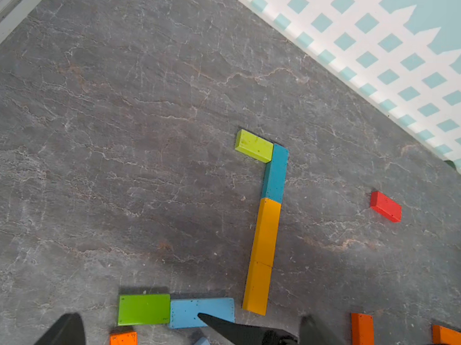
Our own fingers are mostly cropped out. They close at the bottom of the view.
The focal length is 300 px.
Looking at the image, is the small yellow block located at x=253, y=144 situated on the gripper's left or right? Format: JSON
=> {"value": "right"}
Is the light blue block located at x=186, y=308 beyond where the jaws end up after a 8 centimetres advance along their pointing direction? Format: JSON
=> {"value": true}
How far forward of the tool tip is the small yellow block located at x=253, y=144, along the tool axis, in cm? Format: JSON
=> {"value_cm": 37}
